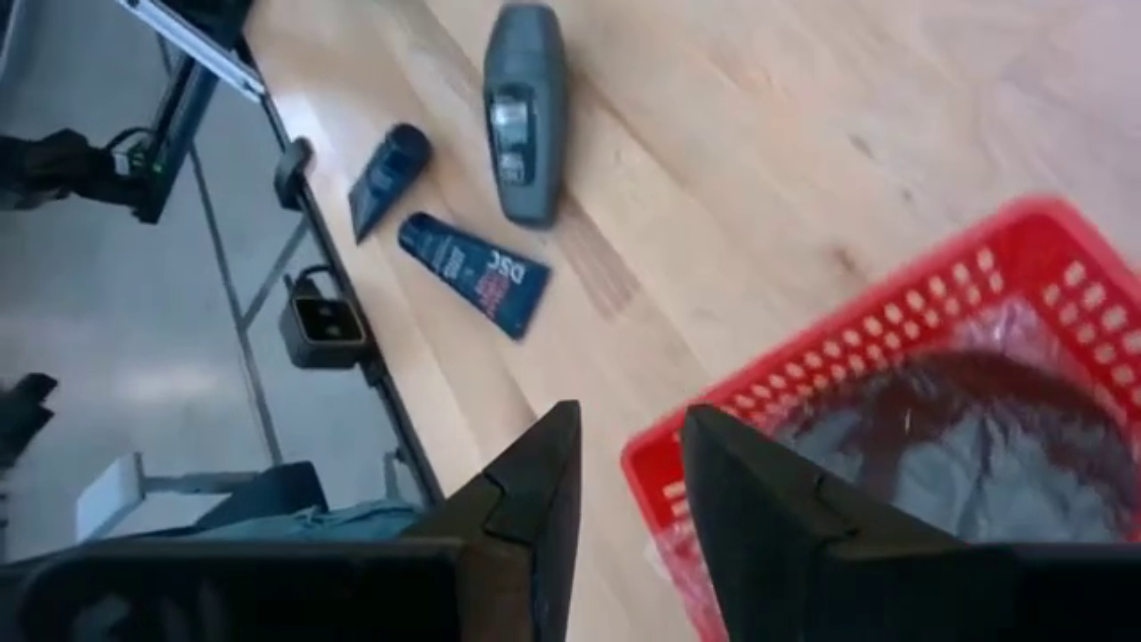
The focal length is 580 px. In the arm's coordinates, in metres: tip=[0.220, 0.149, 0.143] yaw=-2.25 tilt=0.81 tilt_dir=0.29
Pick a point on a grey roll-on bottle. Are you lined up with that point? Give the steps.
Grey roll-on bottle: pixel (525, 61)
Where the gripper would land if lowered vertically: (823, 397)
Offset right in the picture ≈ -0.141 m
Offset up in the picture ≈ 0.164 m
Picture right, in the arm's axes = (cos(yaw), sin(yaw)) = (cos(-2.25), sin(-2.25)) = (-0.628, -0.778)
Picture up, in the arm's axes = (-sin(yaw), cos(yaw)) = (0.778, -0.628)
Move = offset right · picture right + offset up · picture up = -0.141 · (-0.628, -0.778) + 0.164 · (0.778, -0.628) = (0.216, 0.007) m
New position = tip + move = (0.220, 0.149) + (0.216, 0.007) = (0.436, 0.156) m
Distance to move = √(0.216² + 0.007²) = 0.216 m
Lined up (within 0.02 m)? 0.216 ≥ 0.02, so no
